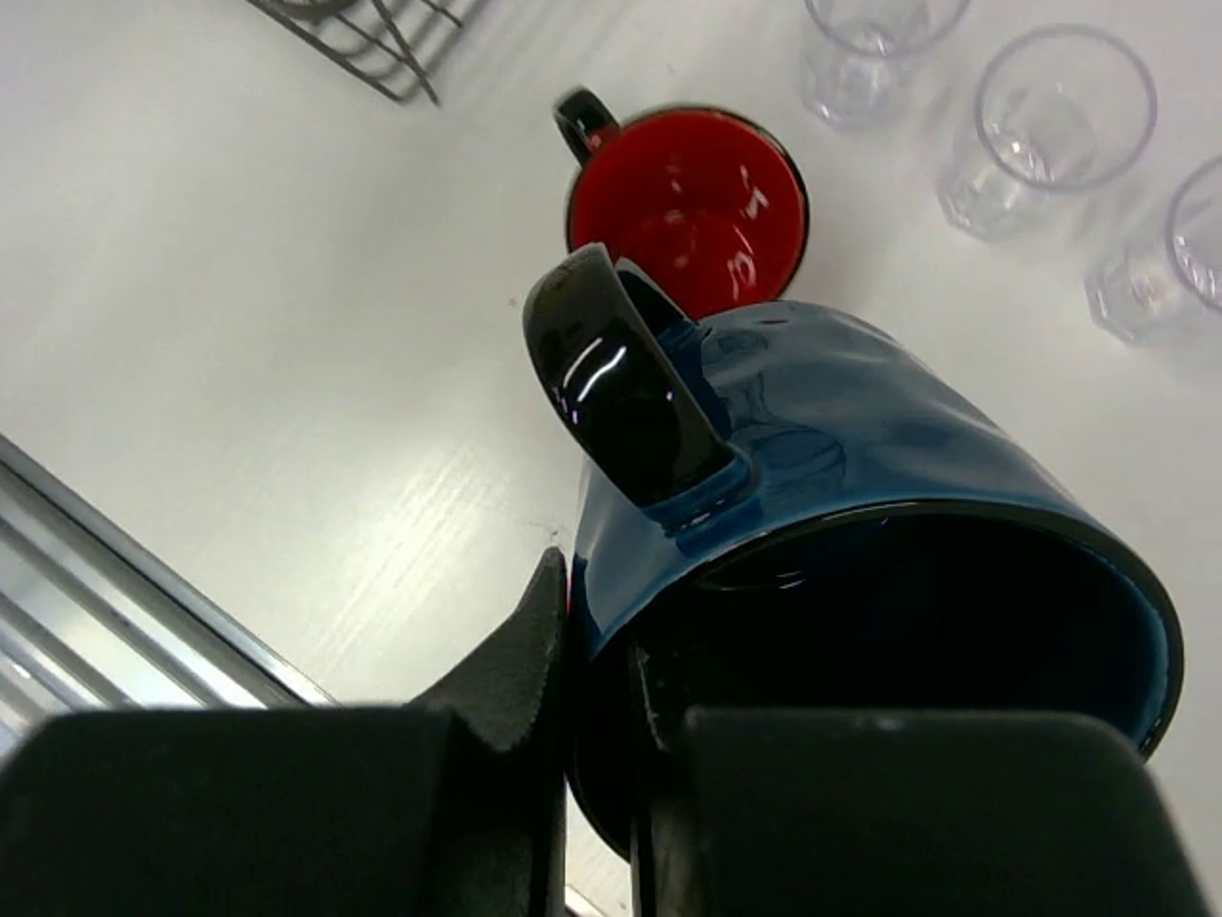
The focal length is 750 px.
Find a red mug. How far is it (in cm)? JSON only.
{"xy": [690, 191], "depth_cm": 31.8}
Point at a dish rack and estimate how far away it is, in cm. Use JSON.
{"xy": [392, 42], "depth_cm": 37.3}
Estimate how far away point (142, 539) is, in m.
0.372
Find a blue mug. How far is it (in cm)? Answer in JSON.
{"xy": [808, 524], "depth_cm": 9.0}
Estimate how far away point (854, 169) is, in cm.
34.9
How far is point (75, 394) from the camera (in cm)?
38.1
